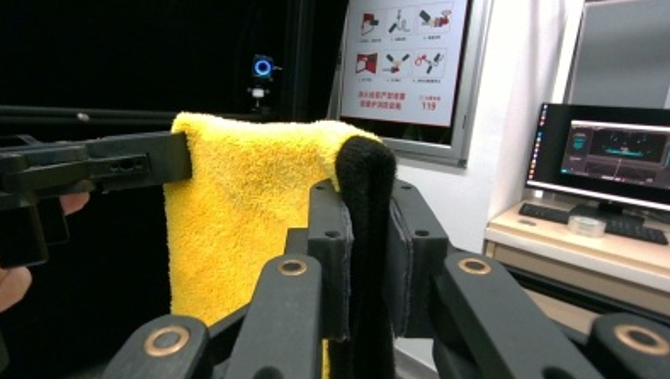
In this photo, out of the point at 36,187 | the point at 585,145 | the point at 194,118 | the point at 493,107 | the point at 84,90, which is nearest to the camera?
the point at 36,187

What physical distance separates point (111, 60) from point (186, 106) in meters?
0.262

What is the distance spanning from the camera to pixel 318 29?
52.95 inches

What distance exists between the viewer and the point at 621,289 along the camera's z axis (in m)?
1.067

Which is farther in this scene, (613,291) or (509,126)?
(509,126)

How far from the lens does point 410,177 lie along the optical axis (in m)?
1.456

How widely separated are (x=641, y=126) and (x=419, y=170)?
788 mm

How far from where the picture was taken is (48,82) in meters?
0.927

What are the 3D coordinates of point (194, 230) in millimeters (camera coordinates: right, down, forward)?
(-72, 21, 188)

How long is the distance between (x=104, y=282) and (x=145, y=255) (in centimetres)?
16.4

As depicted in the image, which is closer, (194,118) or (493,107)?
(194,118)

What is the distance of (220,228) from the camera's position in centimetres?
18.0

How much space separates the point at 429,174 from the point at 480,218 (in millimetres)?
243

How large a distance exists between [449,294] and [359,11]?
1598 mm

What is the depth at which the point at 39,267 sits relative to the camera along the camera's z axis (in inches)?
46.24

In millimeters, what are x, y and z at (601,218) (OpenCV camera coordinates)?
(975, 106, 1366)

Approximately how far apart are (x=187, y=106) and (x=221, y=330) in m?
1.304

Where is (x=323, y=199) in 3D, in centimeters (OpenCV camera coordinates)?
(-0.3, 0.3, 9.4)

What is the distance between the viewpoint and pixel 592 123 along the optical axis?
1.414 m

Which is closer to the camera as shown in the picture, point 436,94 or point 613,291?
point 613,291

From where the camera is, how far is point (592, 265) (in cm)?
110.0

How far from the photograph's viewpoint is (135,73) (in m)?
1.082

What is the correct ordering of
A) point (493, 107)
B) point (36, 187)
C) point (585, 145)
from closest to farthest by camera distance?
point (36, 187) → point (493, 107) → point (585, 145)
